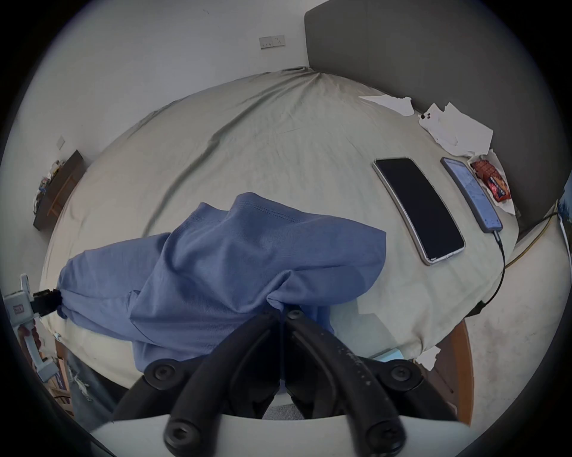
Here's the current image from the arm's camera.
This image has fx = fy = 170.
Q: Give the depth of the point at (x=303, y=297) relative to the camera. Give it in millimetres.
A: The point at (x=303, y=297) is at a depth of 98 millimetres.
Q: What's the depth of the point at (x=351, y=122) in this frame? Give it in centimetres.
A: The distance from the camera to the point at (x=351, y=122) is 28.2 centimetres.
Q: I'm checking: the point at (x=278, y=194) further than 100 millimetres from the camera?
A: yes
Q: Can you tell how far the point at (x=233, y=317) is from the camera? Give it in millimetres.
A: The depth of the point at (x=233, y=317) is 116 millimetres.
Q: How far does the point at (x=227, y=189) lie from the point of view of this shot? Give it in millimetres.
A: Seen from the camera, the point at (x=227, y=189) lies at a depth of 209 millimetres.
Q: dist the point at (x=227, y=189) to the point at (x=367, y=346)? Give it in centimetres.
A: Measured in 3D, the distance from the point at (x=227, y=189) to the point at (x=367, y=346) is 23.0 centimetres.
